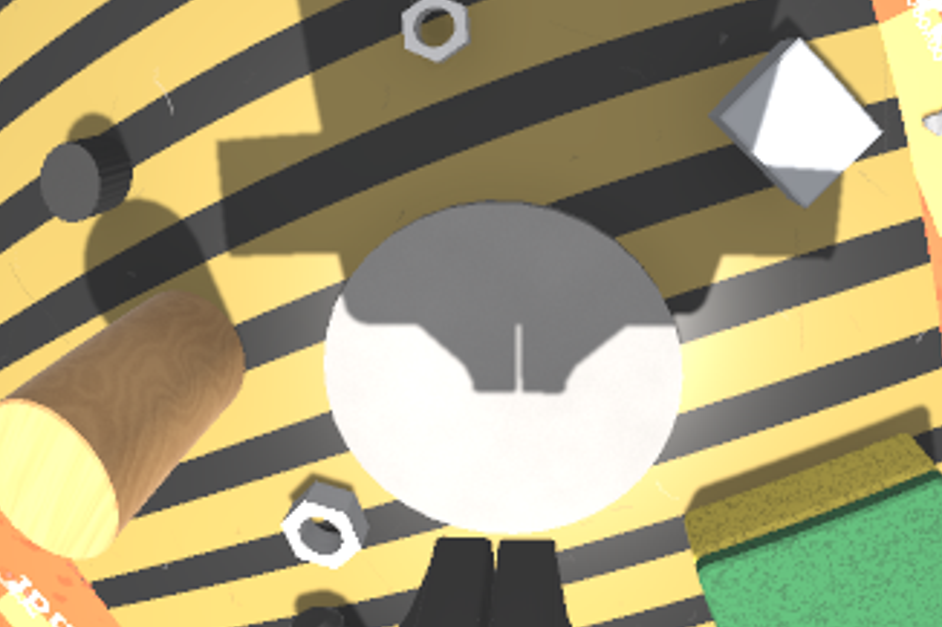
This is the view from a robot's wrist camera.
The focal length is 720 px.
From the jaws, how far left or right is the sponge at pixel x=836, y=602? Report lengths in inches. 3.1 in to the right
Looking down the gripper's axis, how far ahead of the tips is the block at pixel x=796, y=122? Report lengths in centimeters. 5.0 cm
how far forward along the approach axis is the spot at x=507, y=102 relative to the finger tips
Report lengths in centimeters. 6.4 cm
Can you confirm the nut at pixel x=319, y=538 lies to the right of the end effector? no
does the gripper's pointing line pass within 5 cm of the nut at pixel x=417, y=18 no
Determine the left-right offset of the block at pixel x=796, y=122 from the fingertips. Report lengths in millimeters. 58 mm to the right
